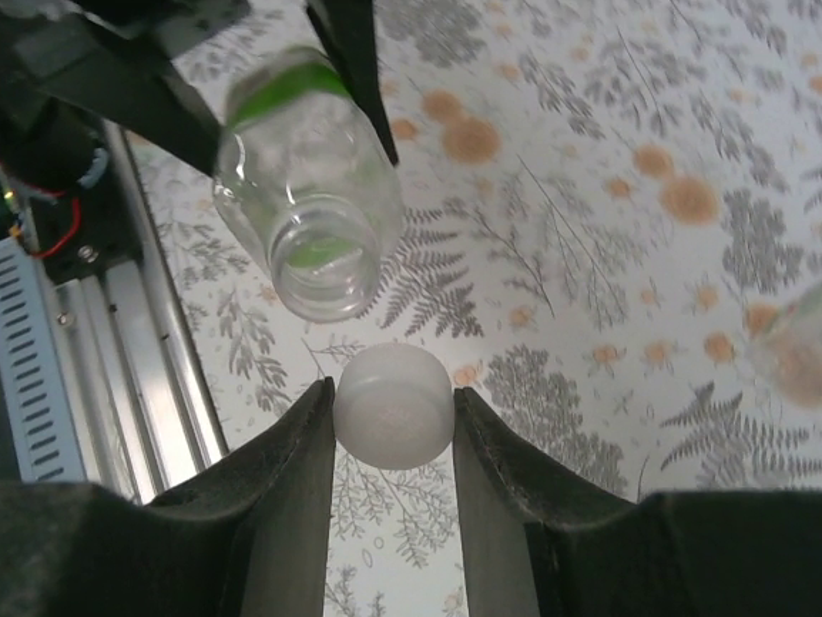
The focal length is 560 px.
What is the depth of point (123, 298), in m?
0.415
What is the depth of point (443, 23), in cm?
49.3
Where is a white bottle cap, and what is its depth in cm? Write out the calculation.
Pixel: (395, 402)
Endpoints: (393, 342), (393, 469)
Span in the image = 469 − 342 = 127 px
Real span ≈ 3.3 cm
Depth = focal length × real span / span in the image = 560 × 3.3 / 127 = 14.6 cm
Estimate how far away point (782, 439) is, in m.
0.359
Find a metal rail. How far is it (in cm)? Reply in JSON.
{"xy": [103, 371], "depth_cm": 39.5}
